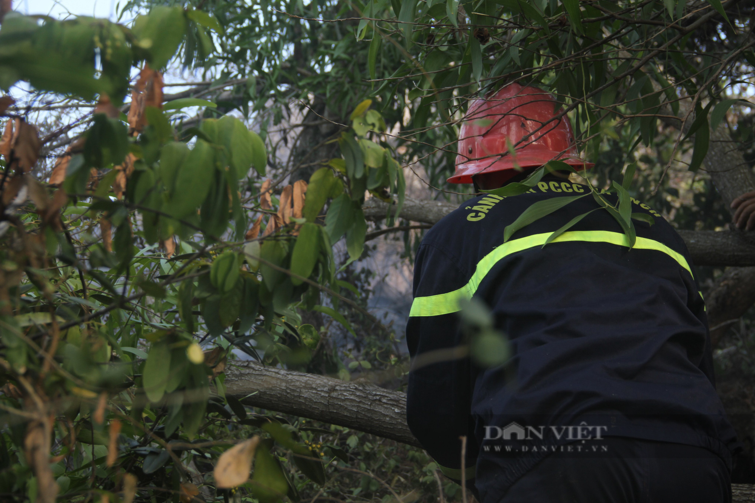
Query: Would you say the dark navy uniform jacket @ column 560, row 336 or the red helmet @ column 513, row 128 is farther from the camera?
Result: the red helmet
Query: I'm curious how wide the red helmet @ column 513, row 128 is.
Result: roughly 24 cm
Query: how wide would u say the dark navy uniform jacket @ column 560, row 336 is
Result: roughly 53 cm
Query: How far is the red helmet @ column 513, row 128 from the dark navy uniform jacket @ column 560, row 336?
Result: roughly 56 cm
